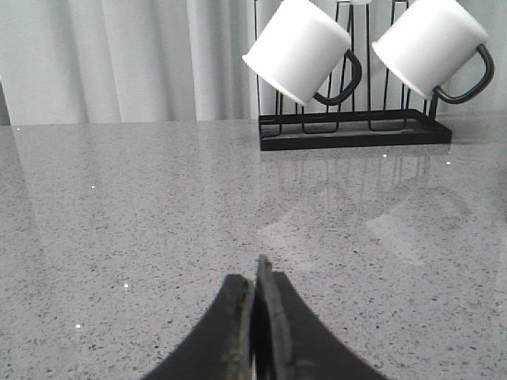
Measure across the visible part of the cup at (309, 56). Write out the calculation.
Physical size ≈ 12.4 cm
Endpoints: (266, 25), (354, 89)
Size in pixels = √((354 - 266)² + (89 - 25)²) = 109 px
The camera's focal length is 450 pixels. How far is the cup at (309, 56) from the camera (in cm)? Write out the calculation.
Depth = focal length × physical size / size in pixels = 450 × 12.4 / 109 = 51.2 cm
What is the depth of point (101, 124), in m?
0.702
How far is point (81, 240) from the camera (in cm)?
35.0
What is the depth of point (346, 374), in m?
0.067
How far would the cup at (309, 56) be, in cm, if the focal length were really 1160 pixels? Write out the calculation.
Depth = focal length × physical size / size in pixels = 1160 × 12.4 / 109 = 132.0 cm
